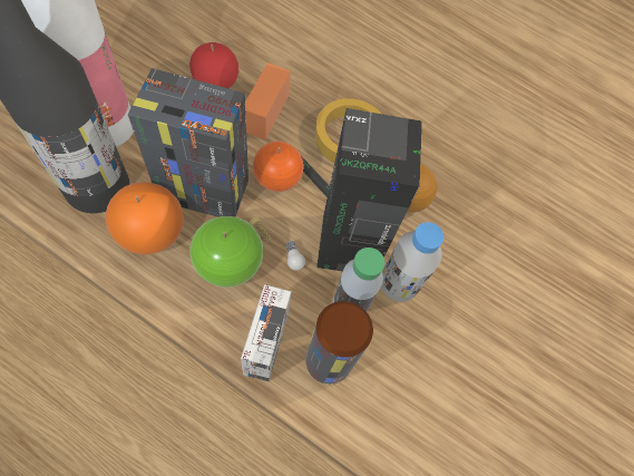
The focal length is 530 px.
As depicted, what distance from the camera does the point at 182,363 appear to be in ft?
4.179

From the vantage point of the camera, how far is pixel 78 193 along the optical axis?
0.612m

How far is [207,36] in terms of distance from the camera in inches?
31.36

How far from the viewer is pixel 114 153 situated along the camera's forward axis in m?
0.606

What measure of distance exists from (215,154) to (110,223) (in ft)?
0.472

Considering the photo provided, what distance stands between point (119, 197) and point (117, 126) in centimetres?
13.0

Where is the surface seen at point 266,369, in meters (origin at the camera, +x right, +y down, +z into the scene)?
(-0.050, 0.132, 0.531)

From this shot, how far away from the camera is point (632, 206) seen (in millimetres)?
735

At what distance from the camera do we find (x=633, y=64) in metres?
0.866

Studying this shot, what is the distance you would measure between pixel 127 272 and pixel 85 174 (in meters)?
0.119

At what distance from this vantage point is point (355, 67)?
2.622ft

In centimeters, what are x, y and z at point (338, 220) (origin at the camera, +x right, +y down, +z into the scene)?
(2.2, -1.8, 53.5)

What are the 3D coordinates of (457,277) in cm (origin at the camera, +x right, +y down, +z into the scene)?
(17.8, 5.0, 66.0)

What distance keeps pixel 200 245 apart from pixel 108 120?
208 millimetres

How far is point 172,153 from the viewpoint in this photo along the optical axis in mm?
562

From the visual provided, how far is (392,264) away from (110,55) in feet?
1.271

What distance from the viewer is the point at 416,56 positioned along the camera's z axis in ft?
2.697
